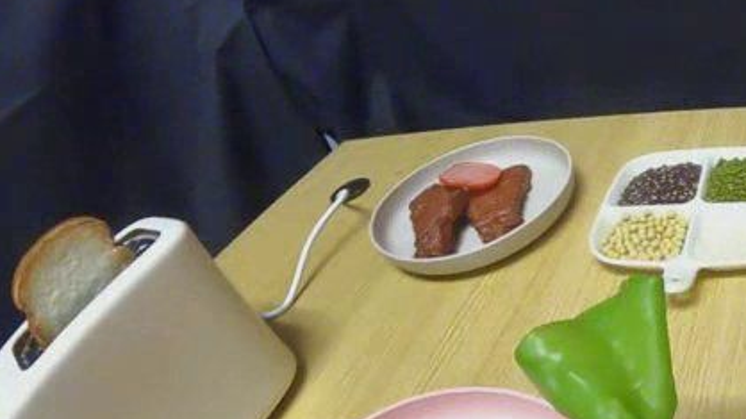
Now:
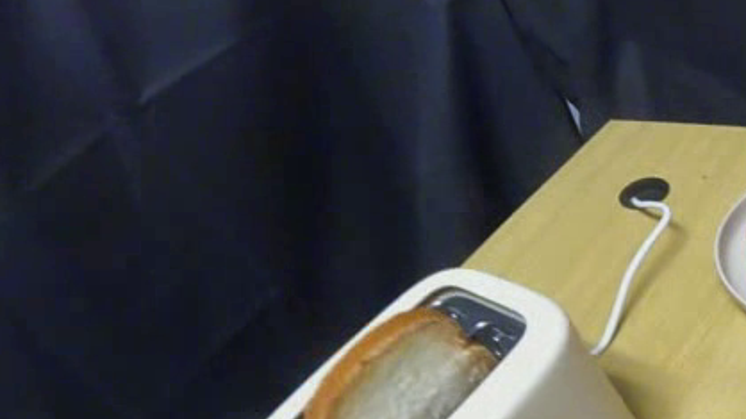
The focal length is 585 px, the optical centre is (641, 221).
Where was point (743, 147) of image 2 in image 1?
[439, 144]
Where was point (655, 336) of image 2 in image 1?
[326, 292]
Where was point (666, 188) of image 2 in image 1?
[368, 184]
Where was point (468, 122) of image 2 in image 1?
[236, 155]
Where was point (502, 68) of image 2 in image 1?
[263, 104]
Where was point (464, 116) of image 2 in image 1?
[232, 150]
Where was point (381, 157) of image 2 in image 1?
[165, 191]
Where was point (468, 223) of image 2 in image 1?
hidden
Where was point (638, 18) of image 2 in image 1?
[371, 48]
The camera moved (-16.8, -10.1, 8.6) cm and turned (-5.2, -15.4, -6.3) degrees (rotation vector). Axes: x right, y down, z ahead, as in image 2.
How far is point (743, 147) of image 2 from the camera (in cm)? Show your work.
In image 1: (439, 144)
Lens distortion: too large to triangulate
Depth by eye ≈ 67.1 cm
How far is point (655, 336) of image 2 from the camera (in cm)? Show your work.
In image 1: (326, 292)
Lens distortion: too large to triangulate
Depth by eye ≈ 46.4 cm
